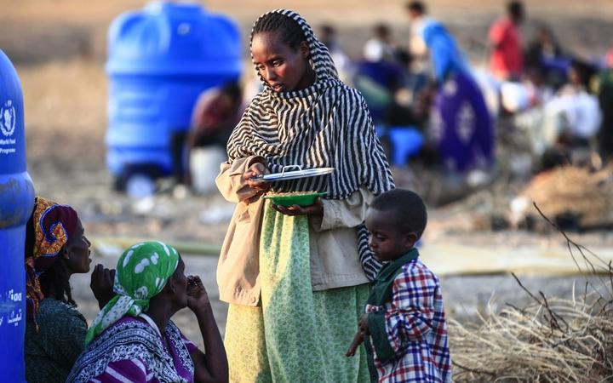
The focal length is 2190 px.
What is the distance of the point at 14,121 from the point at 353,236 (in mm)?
1953

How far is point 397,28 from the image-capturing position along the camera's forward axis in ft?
195

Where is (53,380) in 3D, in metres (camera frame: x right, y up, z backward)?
(-0.84, -0.62, -7.27)

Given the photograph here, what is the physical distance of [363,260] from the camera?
7.92 metres

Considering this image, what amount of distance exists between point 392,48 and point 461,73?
642 centimetres

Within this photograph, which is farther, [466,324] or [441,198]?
[441,198]

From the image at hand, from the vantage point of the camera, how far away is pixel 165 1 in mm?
28328

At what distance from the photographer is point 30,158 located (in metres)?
31.1

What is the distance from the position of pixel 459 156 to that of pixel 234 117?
2.66 m

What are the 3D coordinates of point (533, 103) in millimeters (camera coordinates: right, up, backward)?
(2859, 1110, -27641)

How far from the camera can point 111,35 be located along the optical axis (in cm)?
2684

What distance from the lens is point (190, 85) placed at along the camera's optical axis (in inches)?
1036

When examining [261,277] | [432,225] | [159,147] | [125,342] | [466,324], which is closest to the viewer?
[125,342]

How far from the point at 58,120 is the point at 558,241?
20.7m

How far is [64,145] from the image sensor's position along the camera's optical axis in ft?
112

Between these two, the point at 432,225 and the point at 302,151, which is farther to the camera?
the point at 432,225

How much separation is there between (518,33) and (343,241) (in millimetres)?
24540

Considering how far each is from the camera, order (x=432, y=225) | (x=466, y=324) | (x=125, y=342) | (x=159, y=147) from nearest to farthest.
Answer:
(x=125, y=342)
(x=466, y=324)
(x=432, y=225)
(x=159, y=147)

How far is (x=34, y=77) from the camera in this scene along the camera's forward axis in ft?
156

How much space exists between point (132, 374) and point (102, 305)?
107 centimetres

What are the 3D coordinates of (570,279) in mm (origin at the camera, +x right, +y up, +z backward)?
(1848, -616, -15336)

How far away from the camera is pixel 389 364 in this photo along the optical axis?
6840mm

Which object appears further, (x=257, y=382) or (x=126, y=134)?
(x=126, y=134)
